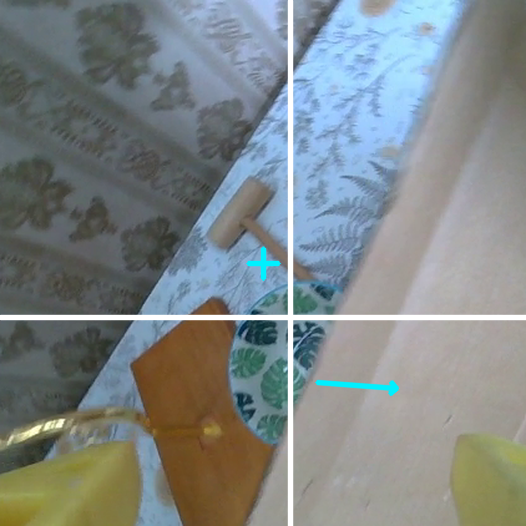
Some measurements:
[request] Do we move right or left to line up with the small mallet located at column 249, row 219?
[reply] Left
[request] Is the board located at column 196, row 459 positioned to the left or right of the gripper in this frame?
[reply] Left
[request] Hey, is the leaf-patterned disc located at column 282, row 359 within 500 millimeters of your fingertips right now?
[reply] Yes
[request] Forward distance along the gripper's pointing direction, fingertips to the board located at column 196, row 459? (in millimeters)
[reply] Roughly 245 millimeters
